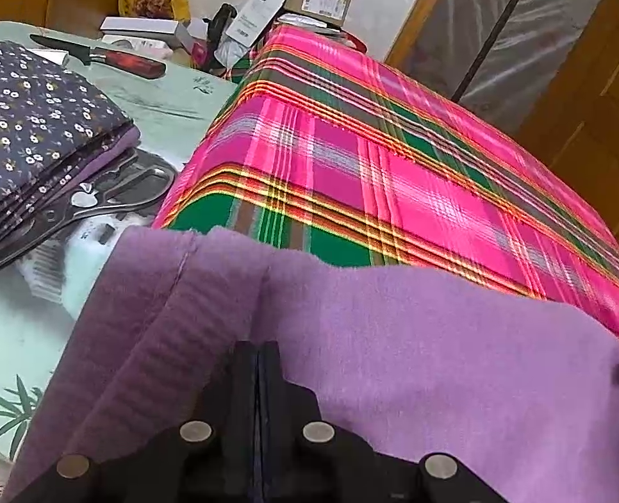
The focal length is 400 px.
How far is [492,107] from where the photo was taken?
1.65m

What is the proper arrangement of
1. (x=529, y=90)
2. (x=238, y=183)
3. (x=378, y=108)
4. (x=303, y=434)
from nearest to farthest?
(x=303, y=434) → (x=238, y=183) → (x=378, y=108) → (x=529, y=90)

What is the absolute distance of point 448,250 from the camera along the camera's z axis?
0.826 feet

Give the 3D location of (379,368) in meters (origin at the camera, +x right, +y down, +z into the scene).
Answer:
(0.029, 0.046, 0.150)

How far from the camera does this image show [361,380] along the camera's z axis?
142 mm

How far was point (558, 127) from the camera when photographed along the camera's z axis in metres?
1.40

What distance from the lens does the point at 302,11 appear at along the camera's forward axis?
1.05 m

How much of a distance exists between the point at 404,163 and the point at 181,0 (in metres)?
1.16

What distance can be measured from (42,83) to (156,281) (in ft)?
0.90

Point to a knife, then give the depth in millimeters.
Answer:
[107, 52], 473 millimeters

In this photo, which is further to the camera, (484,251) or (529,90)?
(529,90)

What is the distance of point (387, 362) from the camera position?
15.3 cm

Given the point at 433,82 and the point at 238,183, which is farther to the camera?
the point at 433,82

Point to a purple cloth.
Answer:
(452, 344)

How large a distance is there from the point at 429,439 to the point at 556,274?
279 millimetres

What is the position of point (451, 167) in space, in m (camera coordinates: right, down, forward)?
(0.139, -0.080, 0.358)

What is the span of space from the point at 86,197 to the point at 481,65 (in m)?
1.76

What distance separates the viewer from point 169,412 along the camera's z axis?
106 millimetres

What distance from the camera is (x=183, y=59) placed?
1103 mm
